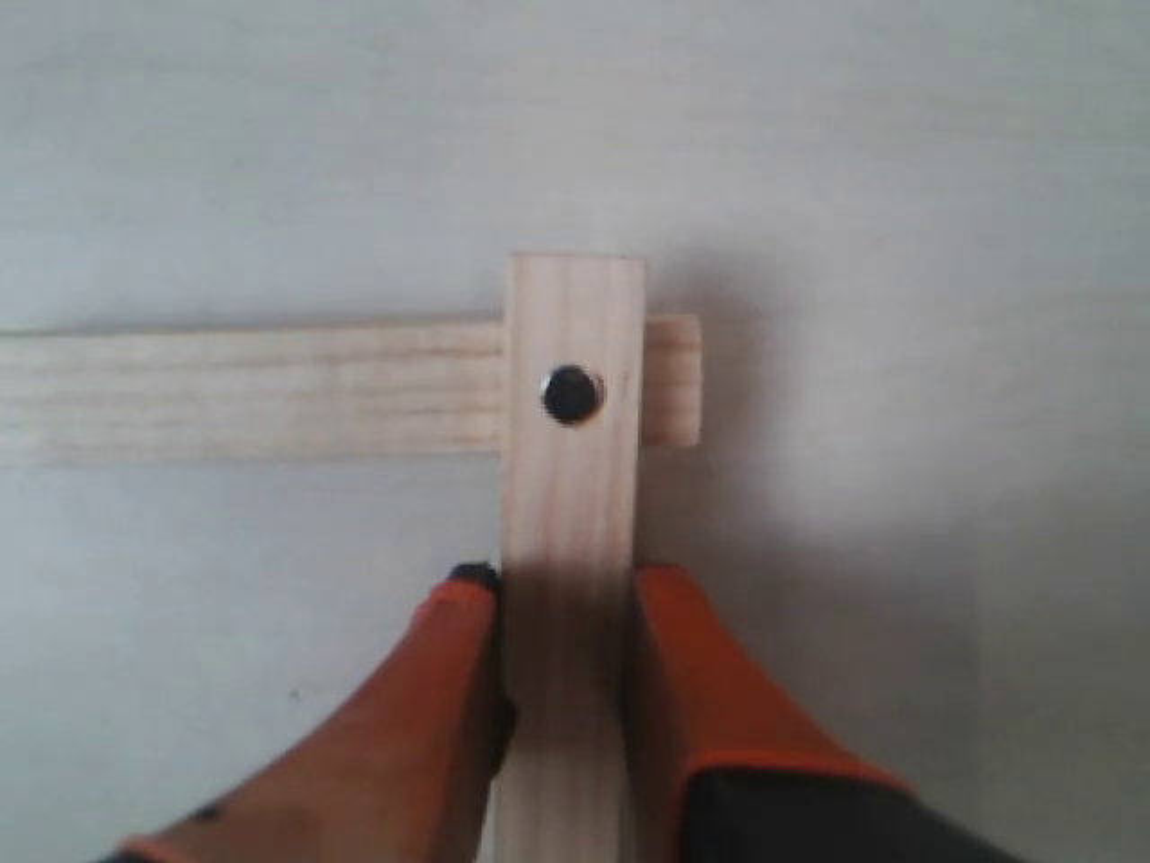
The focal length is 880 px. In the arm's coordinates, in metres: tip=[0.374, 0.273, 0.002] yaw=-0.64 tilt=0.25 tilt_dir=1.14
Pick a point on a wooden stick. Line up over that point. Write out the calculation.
Wooden stick: pixel (570, 470)
Going straight down, the gripper lands at: (568, 628)
Error right in the picture ~ 0.000 m
Error up in the picture ~ 0.024 m
Picture right, in the arm's axes = (cos(yaw), sin(yaw)) = (cos(-0.64), sin(-0.64)) = (0.802, -0.597)
Picture up, in the arm's axes = (-sin(yaw), cos(yaw)) = (0.597, 0.802)
Move = error right * picture right + error up * picture up = 0.000 * (0.802, -0.597) + 0.024 * (0.597, 0.802) = (0.014, 0.019) m
Goal = tip + move = (0.374, 0.273) + (0.014, 0.019) = (0.388, 0.292) m
Distance to move = sqrt(0.014**2 + 0.019**2) = 0.024 m
Lined up before the move (within 0.02 m)? 0.024 >= 0.02, so no
